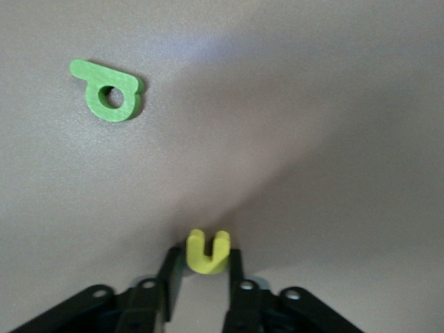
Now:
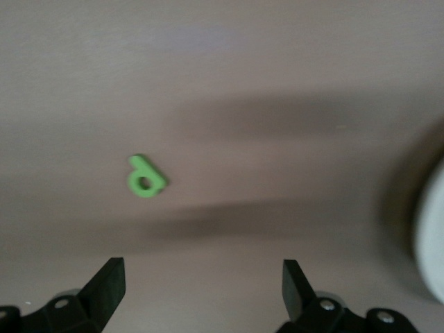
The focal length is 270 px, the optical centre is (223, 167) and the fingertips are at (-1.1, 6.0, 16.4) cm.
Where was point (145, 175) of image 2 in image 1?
[108, 83]
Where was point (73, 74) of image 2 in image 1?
out of view
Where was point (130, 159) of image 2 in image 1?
[75, 64]
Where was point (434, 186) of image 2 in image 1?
out of view
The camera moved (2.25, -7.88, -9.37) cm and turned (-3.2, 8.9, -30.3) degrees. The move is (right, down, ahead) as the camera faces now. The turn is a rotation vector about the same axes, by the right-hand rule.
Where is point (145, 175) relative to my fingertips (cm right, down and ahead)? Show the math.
In image 1: (108, 83)
Lens distortion: small
With the camera's turn undone = (108, 83) rotated by (3.2, -8.9, 30.3) degrees = (123, -2)
Parallax in y = -2 − 175 = -177 px
Pixels from centre = -2 − 167 = -169 px
Depth = (focal length × move down − pixels from centre × move ahead) / parallax = (270 × (-7.88) − (-169) × (-9.37)) / (-177) = (-2127.6 − 1583.53) / (-177) = -3711.13 / (-177) = 21.0 cm
Right of the camera = (x − centre x) × depth / focal length = (145 − 223) × 21.0 / 270 = -6.1 cm
Down from the camera = (y − centre y) × depth / focal length = (175 − 167) × 21.0 / 270 = 0.6 cm
Offset = (right, down, depth) − fingertips = (-6.1, 0.6, 21.0) − (-1.1, 6.0, 16.4) = (-5.0, -5.4, 4.6) cm
If I closed now, would that point be between the fingertips? no
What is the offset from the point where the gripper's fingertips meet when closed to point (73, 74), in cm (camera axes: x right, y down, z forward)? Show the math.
In image 1: out of view, so can't triangulate
Depth ≈ 18.9 cm
Right of the camera ≈ -10.7 cm
Down from the camera ≈ -6.6 cm
Offset = (right, down, depth) − fingertips = (-10.7, -6.6, 18.9) − (-1.1, 6.0, 16.4) = (-9.6, -12.6, 2.5) cm
If I closed now, would that point be between the fingertips? no
